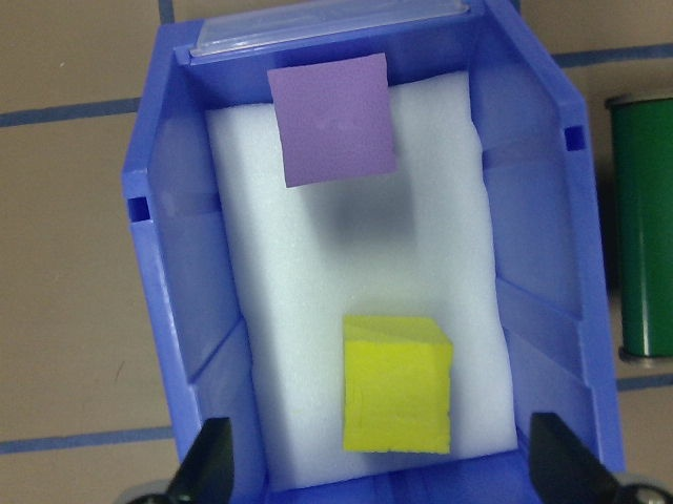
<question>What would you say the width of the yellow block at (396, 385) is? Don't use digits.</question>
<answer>six centimetres</answer>
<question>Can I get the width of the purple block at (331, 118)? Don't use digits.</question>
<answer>six centimetres</answer>
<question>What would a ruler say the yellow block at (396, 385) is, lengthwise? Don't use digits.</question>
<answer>eight centimetres</answer>
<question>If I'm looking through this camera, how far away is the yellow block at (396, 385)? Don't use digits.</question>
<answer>twenty-six centimetres</answer>
